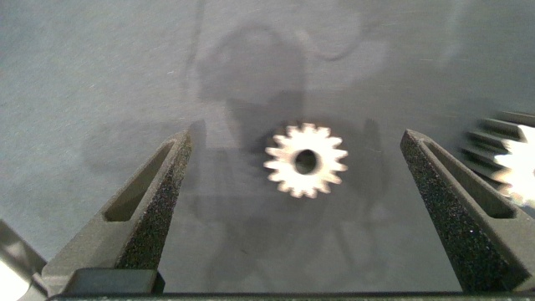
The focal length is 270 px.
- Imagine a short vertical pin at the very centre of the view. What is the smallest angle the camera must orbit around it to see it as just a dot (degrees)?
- 17 deg
